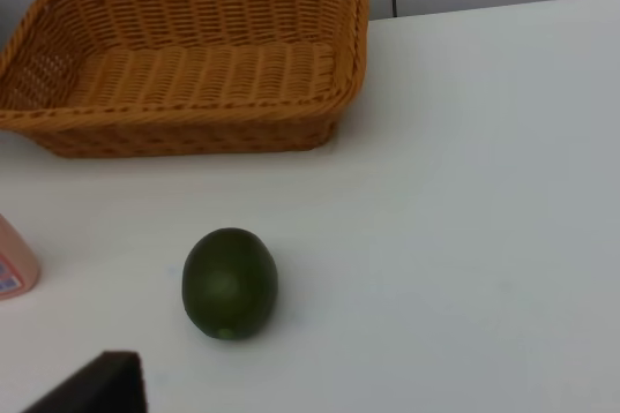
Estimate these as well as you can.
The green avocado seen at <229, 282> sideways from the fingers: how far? Something like 8.5 centimetres to the left.
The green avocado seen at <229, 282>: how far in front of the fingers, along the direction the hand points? About 26.2 centimetres along the axis.
